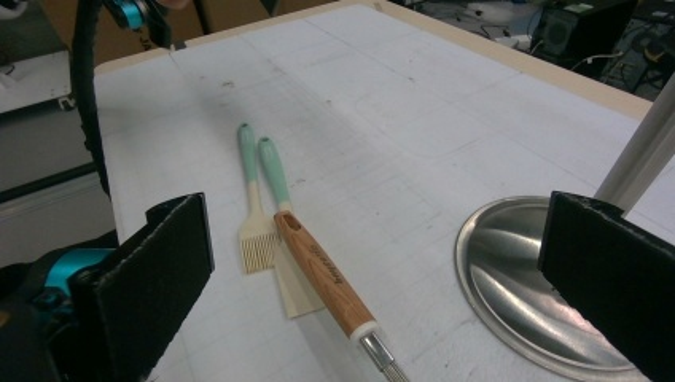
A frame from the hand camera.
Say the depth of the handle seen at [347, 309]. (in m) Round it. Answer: Approximately 0.21m.
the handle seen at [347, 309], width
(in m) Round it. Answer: 0.02m wide.
